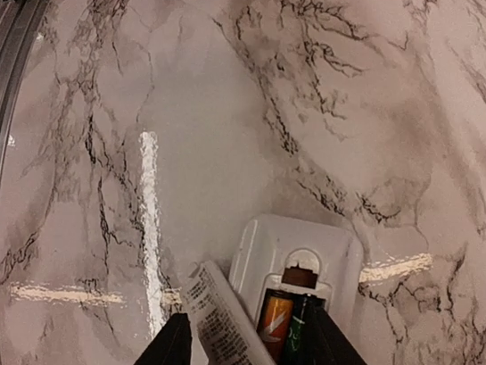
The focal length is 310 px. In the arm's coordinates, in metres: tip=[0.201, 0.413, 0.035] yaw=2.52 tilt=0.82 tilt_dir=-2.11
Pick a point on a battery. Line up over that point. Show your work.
Battery: pixel (275, 315)
Spot straight below the gripper: (247, 324)
Offset right in the image ≈ 0.009 m
Offset up in the image ≈ 0.003 m
Image right, in the arm's axes = (cos(yaw), sin(yaw)) = (cos(2.52), sin(2.52)) = (-0.813, 0.582)
Image up, in the arm's axes = (-sin(yaw), cos(yaw)) = (-0.582, -0.813)
Move = offset right × image right + offset up × image up = 0.009 × (-0.813, 0.582) + 0.003 × (-0.582, -0.813) = (-0.009, 0.003) m
New position = tip + move = (0.201, 0.413) + (-0.009, 0.003) = (0.192, 0.416) m
Length of the move = √((-0.009)² + 0.003²) = 0.009 m
Lined up already (within 0.02 m)? 0.009 < 0.02, so yes
